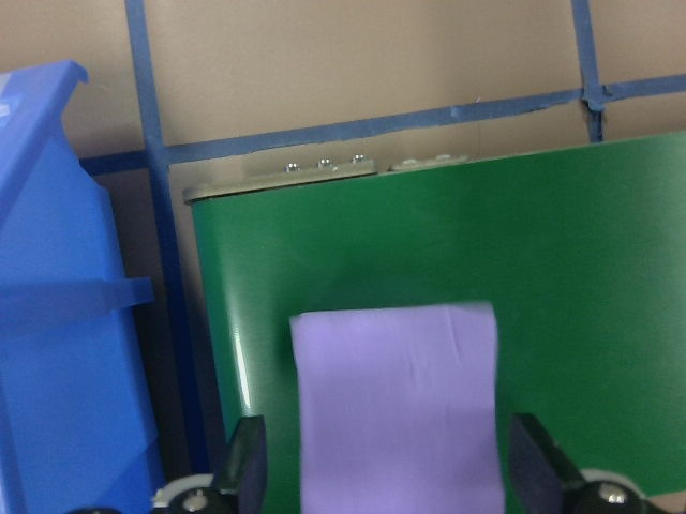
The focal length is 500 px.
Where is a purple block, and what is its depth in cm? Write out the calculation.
Location: (397, 382)
Opposite edges: (300, 416), (494, 408)
Size in pixels = sqrt((494 - 300)^2 + (416 - 408)^2) = 194 px
Real size ≈ 7.1 cm
Depth = focal length * real size / size in pixels = 500 * 7.1 / 194 = 18.3 cm
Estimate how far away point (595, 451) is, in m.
0.20
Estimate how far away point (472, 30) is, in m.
0.27
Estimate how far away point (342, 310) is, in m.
0.20
